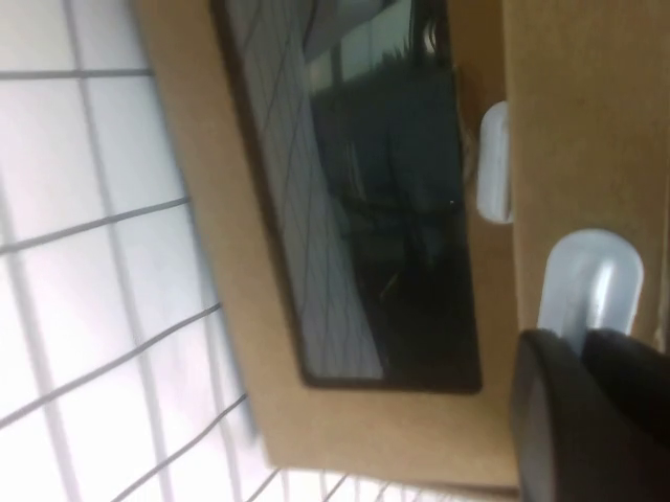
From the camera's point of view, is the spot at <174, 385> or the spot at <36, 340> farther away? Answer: spot at <174, 385>
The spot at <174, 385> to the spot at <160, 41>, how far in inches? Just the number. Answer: 5.1
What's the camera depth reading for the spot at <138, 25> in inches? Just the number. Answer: 9.2
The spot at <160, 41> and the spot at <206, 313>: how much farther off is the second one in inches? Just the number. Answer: 1.6
